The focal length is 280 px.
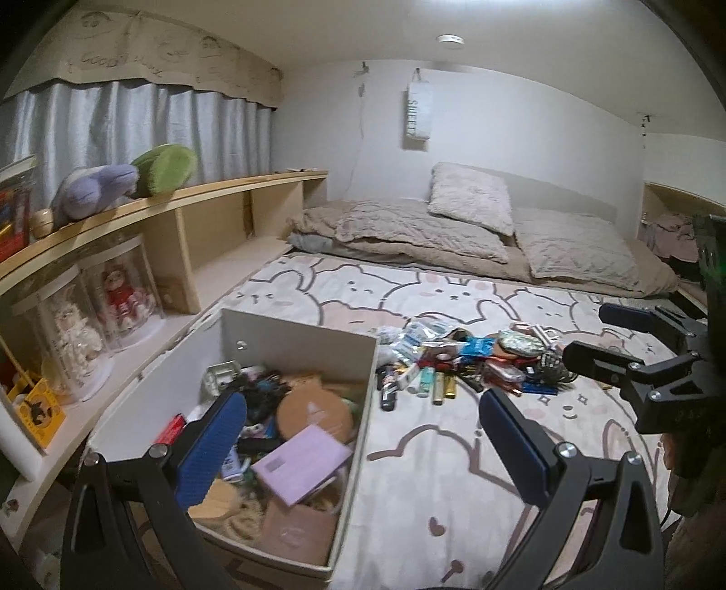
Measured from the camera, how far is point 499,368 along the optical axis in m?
0.465

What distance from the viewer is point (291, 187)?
3.440 feet

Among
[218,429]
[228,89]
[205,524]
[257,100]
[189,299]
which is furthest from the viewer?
[257,100]

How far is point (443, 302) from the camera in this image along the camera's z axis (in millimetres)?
767

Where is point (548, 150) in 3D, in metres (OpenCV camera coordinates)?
(0.974, -0.826, 1.013)

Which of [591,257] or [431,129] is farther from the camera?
[431,129]

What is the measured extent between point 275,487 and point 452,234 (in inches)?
39.18

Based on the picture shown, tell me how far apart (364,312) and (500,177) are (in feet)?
3.313

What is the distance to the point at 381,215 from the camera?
3.290 ft

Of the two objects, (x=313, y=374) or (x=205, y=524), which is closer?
(x=205, y=524)

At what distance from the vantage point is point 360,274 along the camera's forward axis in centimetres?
88.6

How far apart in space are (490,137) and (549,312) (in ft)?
3.040

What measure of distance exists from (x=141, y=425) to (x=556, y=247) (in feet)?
4.344

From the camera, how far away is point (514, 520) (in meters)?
0.232

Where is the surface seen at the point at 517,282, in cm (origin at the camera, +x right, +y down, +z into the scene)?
(57.9, -10.3, 91.0)

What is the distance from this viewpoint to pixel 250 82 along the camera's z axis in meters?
0.873

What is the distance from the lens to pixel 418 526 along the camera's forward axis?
24.4 cm

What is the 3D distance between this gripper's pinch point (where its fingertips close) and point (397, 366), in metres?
0.400

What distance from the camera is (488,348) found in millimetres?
524

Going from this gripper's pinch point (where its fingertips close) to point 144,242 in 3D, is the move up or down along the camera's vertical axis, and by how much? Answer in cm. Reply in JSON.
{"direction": "up", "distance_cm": 18.7}

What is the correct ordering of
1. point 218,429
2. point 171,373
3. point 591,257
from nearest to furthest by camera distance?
point 218,429 < point 171,373 < point 591,257

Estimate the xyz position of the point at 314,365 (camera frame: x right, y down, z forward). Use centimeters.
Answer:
(-7.1, 8.5, 42.6)

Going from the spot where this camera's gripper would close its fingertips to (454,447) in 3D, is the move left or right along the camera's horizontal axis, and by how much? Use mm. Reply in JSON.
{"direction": "right", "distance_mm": 136}

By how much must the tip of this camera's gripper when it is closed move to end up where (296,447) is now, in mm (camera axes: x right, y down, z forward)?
(-70, 115, 145)

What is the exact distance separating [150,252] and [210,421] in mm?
600

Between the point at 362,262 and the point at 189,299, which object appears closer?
the point at 189,299

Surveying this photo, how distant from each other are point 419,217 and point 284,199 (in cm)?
56.4
